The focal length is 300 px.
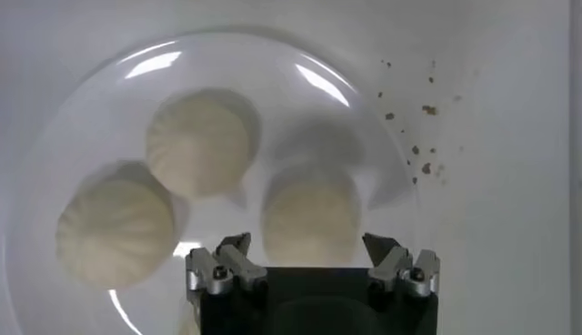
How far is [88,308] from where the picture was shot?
23.8cm

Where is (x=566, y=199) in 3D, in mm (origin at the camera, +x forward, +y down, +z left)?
(292, 31, -269)

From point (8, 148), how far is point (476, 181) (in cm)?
41.1

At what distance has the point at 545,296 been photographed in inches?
11.23

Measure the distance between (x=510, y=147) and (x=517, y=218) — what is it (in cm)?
6.9

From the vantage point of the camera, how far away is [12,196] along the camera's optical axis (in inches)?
9.45

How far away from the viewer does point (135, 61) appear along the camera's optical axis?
0.233m

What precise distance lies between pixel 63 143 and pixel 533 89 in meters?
0.426

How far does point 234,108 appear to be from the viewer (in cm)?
25.3

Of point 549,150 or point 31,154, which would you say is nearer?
point 31,154

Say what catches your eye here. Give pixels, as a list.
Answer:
- baozi (310, 216)

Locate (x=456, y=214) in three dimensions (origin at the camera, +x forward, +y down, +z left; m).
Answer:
(0.281, 0.043, -0.154)

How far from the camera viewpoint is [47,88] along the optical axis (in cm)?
24.7

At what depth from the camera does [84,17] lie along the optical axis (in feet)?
0.830

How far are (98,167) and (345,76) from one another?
22.5 centimetres

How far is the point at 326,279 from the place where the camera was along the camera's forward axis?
150mm

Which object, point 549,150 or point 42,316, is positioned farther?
point 549,150
